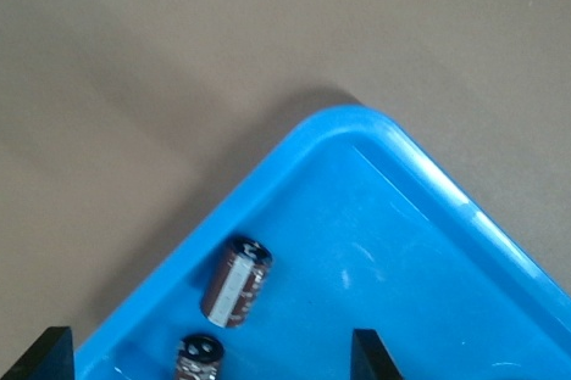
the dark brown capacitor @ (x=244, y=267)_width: 1.0 inches
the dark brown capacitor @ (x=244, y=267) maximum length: 2.1 inches
